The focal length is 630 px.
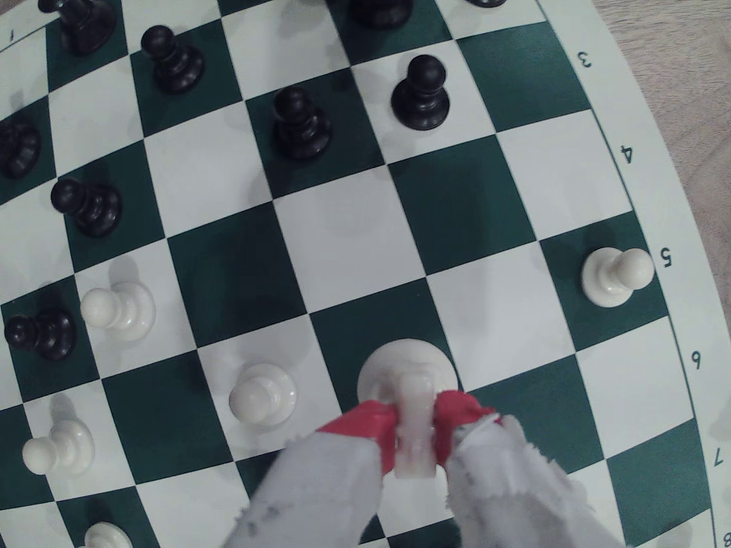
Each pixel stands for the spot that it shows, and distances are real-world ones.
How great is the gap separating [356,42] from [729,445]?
7.59 inches

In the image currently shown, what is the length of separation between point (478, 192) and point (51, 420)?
6.43 inches

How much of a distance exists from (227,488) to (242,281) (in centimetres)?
6.6

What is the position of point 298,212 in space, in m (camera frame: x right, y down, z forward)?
(-0.021, -0.019, 0.193)

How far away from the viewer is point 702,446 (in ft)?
0.588

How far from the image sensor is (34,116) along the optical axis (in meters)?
0.201

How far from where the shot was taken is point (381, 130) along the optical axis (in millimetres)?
196

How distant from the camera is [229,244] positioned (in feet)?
0.630

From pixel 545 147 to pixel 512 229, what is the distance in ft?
0.100

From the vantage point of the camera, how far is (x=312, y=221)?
0.631 feet

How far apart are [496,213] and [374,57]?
2.60 inches

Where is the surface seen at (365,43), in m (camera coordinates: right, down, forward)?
(0.000, -0.078, 0.200)

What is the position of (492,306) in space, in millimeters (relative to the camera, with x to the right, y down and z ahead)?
(38, 10, 188)

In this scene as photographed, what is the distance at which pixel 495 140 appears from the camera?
0.194 metres

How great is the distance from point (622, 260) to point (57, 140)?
0.194m

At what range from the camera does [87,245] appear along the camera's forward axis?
193mm

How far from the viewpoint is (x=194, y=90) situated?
0.654ft

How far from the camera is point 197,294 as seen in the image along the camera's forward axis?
19.0 centimetres
